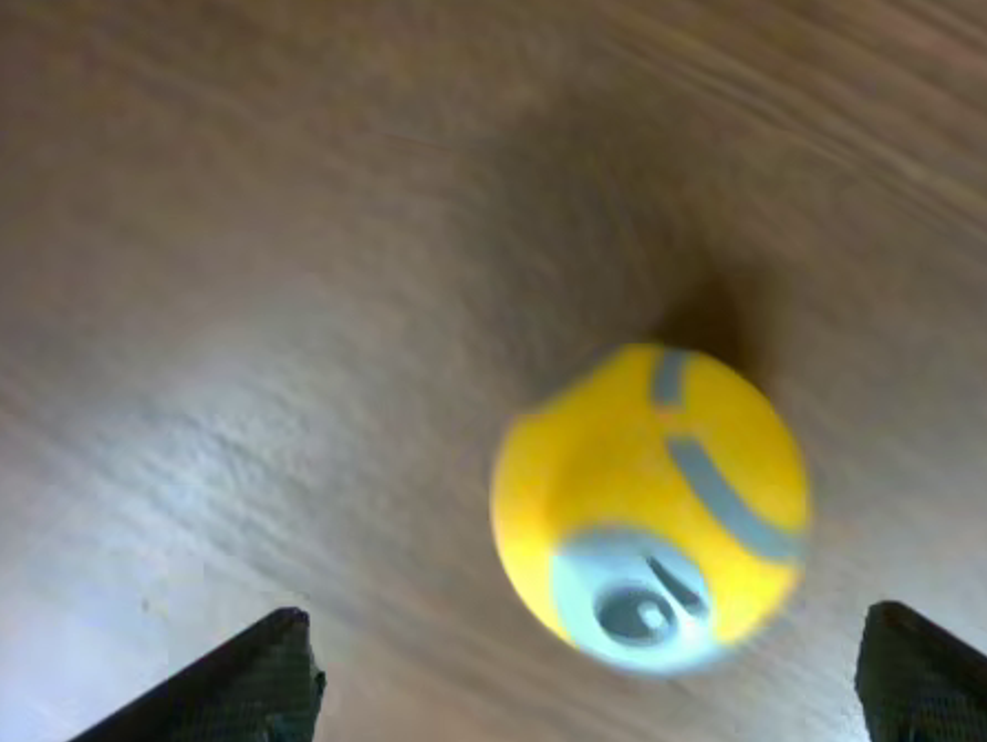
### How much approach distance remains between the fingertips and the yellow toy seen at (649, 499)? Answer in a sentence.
The yellow toy seen at (649, 499) lies ahead of the gripper tips, along the gripper axis, by 0.8 in.

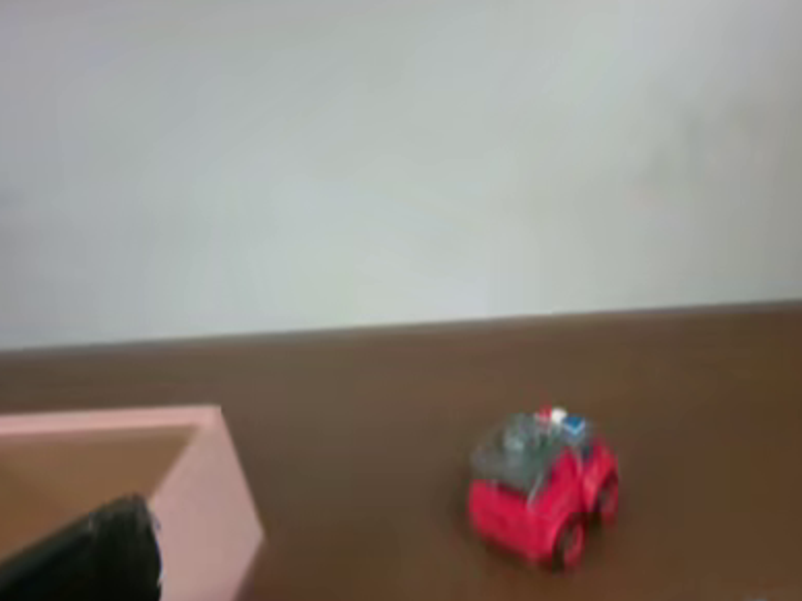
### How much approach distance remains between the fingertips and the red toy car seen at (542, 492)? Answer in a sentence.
The red toy car seen at (542, 492) lies ahead of the gripper tips, along the gripper axis, by 8.4 in.

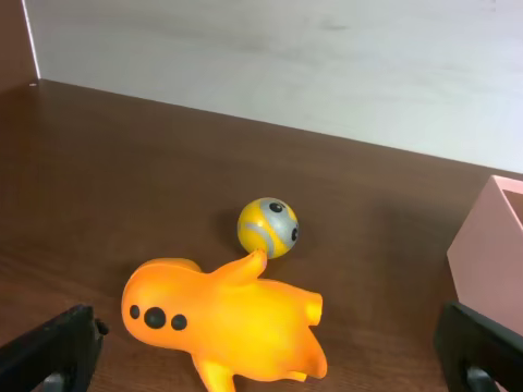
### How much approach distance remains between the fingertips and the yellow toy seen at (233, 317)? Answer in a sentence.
The yellow toy seen at (233, 317) lies ahead of the gripper tips, along the gripper axis, by 3.7 in.

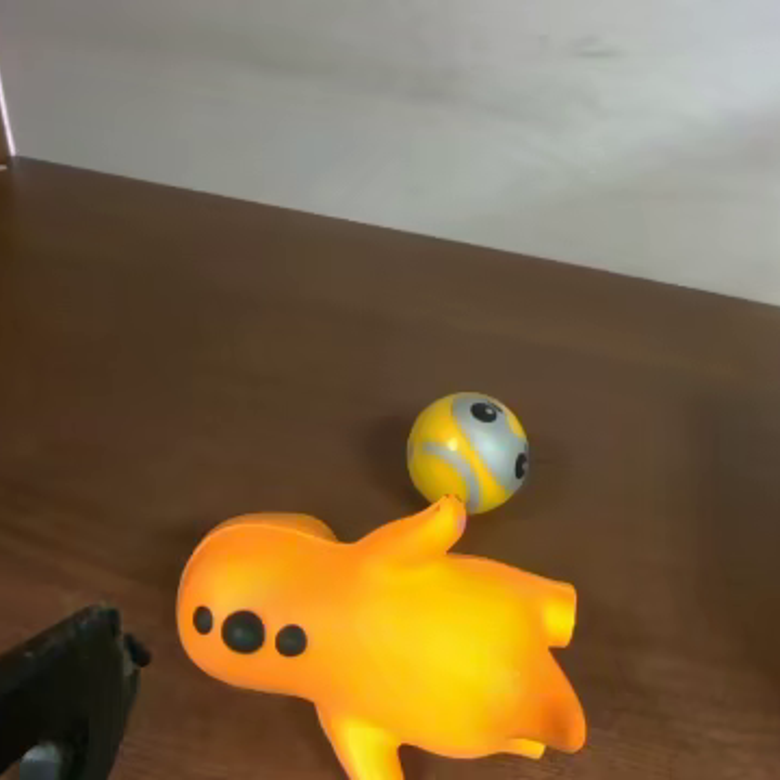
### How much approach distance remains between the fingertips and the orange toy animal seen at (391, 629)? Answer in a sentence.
The orange toy animal seen at (391, 629) lies ahead of the gripper tips, along the gripper axis, by 3.5 in.

